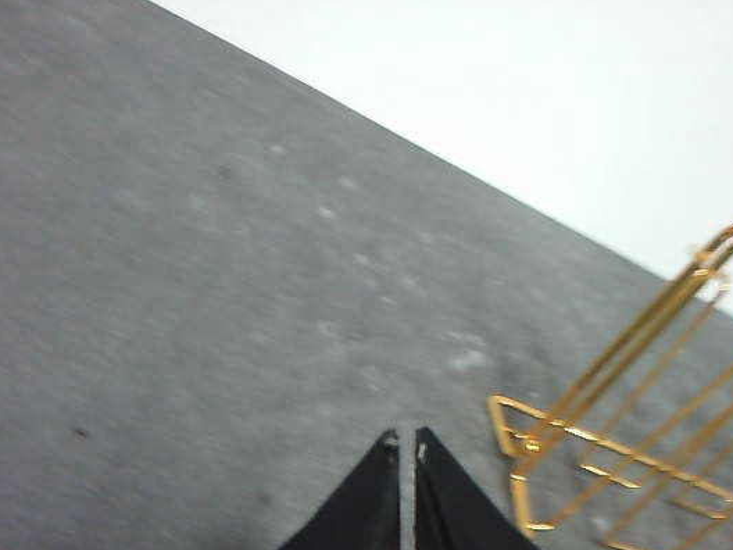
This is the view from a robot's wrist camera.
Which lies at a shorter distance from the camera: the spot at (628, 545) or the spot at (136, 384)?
The spot at (136, 384).
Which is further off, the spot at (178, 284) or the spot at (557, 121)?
The spot at (557, 121).
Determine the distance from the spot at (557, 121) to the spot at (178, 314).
54 centimeters.
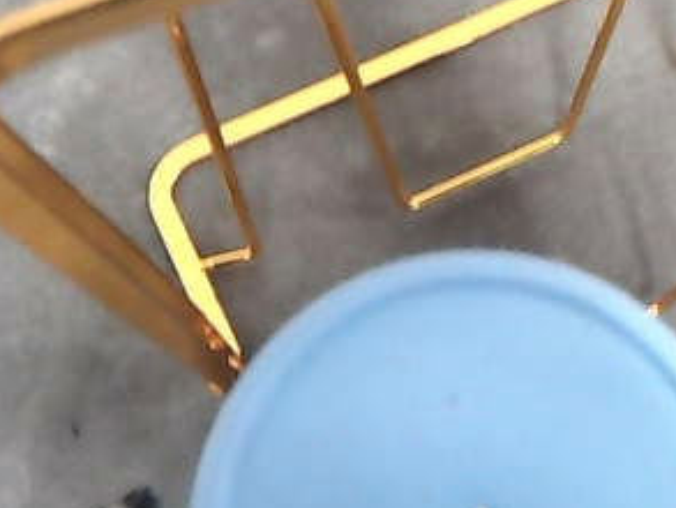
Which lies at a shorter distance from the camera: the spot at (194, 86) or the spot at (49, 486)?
The spot at (194, 86).
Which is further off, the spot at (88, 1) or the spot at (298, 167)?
The spot at (298, 167).
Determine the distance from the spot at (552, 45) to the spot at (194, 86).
12 centimeters.
